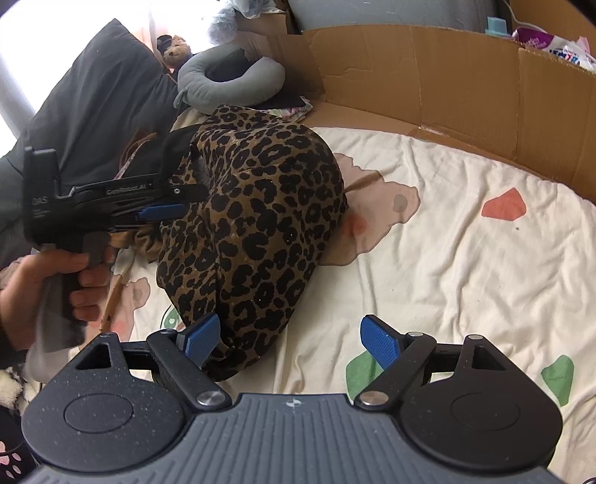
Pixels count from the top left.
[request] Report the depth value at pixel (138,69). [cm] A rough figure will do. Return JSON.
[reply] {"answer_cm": 56}
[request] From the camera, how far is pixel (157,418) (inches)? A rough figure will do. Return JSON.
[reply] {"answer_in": 2}
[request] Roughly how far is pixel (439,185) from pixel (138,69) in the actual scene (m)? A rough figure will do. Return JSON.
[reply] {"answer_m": 0.79}
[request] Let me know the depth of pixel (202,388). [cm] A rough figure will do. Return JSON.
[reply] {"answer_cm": 6}
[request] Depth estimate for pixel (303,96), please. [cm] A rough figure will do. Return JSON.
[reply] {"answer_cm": 65}
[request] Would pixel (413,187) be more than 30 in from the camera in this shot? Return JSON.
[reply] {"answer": false}
